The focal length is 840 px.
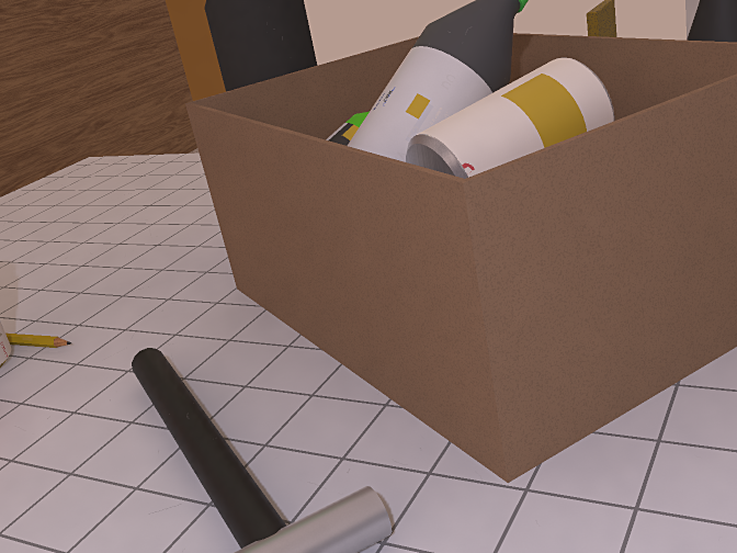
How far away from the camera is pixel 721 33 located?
67.0cm

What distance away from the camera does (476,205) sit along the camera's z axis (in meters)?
0.388

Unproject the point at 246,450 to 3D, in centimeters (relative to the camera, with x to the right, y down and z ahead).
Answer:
(-7.6, 10.8, 52.4)

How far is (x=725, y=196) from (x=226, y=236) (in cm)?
41.2

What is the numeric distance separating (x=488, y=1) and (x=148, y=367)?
34.4 cm

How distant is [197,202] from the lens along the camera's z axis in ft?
3.378

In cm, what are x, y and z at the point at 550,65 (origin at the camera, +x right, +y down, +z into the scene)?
(11.4, -13.2, 52.6)

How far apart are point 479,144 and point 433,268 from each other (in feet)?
0.301

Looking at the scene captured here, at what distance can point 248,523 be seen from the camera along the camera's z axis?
0.421 metres

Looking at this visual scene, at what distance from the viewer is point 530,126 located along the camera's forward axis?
1.617 feet

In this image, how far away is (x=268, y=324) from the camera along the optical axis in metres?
0.682

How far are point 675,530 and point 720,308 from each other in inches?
6.45

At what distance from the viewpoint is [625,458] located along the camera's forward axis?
0.448m

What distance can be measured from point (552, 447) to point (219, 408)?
0.765ft

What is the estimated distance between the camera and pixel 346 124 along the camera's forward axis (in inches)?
25.32

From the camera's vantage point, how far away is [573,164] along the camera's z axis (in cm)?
41.2

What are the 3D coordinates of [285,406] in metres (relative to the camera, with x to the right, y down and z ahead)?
(-0.055, 0.086, 0.562)
